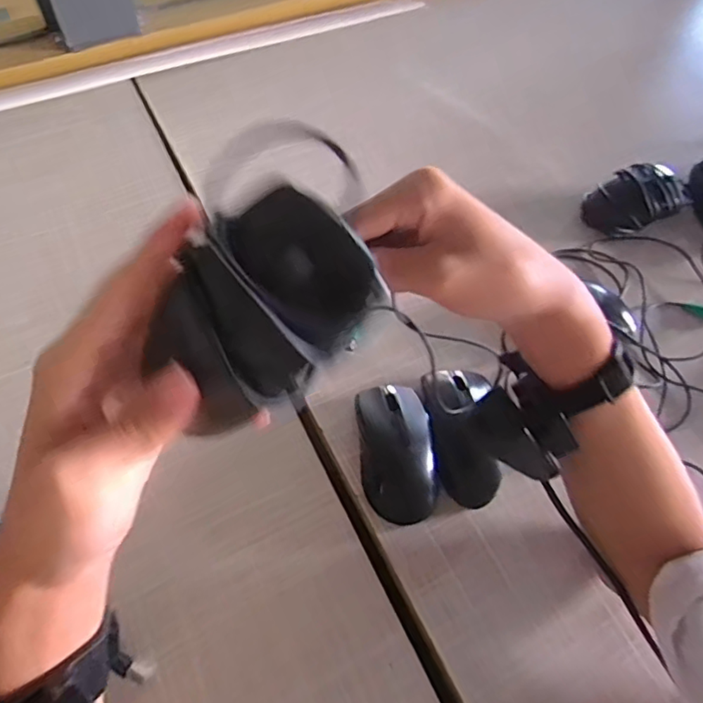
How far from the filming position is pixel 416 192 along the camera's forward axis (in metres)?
0.248

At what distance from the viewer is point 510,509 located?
0.457 m

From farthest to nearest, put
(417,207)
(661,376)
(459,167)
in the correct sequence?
(459,167)
(661,376)
(417,207)

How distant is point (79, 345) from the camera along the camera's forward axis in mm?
190

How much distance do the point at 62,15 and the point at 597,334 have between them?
676 millimetres

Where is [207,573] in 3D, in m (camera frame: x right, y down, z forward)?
(-0.108, 0.162, 0.425)

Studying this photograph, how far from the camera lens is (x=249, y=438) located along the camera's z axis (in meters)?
0.467

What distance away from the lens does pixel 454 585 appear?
0.433 metres

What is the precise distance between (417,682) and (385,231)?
31.3cm

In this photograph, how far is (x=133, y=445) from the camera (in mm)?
189

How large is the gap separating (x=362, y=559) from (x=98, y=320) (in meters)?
0.306

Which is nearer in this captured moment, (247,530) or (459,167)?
(247,530)

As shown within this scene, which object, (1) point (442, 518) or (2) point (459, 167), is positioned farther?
(2) point (459, 167)

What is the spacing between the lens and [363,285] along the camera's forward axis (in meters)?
0.187

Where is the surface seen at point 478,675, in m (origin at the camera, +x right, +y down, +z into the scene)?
(0.084, 0.217, 0.409)

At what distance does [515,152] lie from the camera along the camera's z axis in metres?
0.694

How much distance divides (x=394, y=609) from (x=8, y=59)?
0.739m

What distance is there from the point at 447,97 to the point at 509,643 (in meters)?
0.586

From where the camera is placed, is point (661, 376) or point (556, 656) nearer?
point (556, 656)

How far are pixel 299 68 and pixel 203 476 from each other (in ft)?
1.755

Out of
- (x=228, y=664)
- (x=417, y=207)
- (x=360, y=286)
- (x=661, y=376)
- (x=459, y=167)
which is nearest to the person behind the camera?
(x=360, y=286)

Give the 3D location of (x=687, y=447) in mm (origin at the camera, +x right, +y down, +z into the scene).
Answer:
(290, 81, 516)

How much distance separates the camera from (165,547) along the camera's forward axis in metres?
0.429
